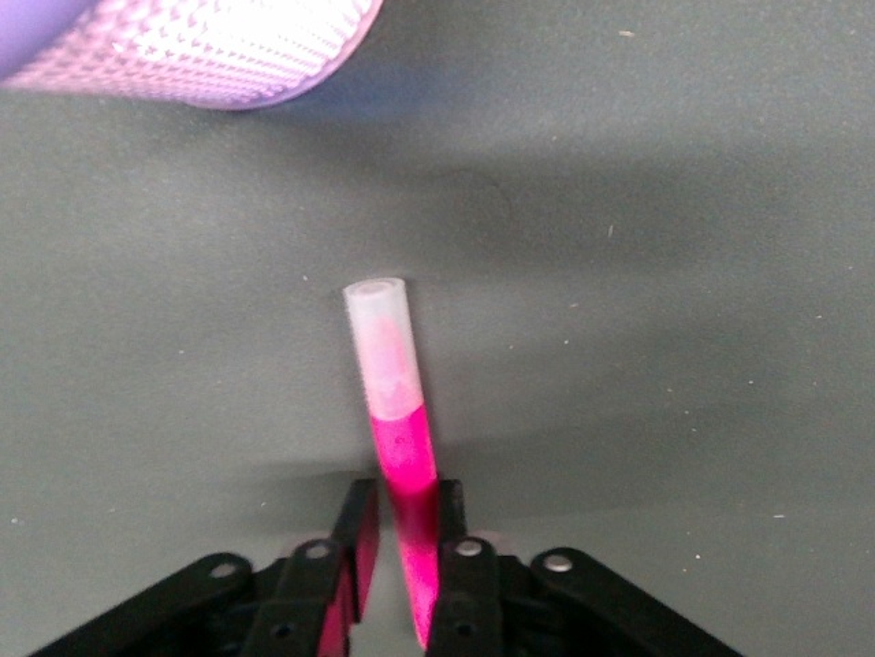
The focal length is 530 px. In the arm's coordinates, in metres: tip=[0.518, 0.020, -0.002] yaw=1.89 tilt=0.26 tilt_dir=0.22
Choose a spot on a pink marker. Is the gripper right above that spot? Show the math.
Pink marker: at (395, 438)
Spot straight below the gripper: (408, 534)
Error right in the image ≈ -0.002 m
Error up in the image ≈ 0.036 m
Image right, in the arm's axes = (cos(yaw), sin(yaw)) = (cos(1.89), sin(1.89)) = (-0.314, 0.949)
Image up, in the arm's axes = (-sin(yaw), cos(yaw)) = (-0.949, -0.314)
Move = error right · image right + error up · image up = -0.002 · (-0.314, 0.949) + 0.036 · (-0.949, -0.314) = (-0.034, -0.013) m
Target = tip + move = (0.518, 0.020) + (-0.034, -0.013) = (0.484, 0.007) m
Length of the move = √((-0.034)² + (-0.013)²) = 0.036 m
Lined up (within 0.02 m)? 0.036 ≥ 0.02, so no
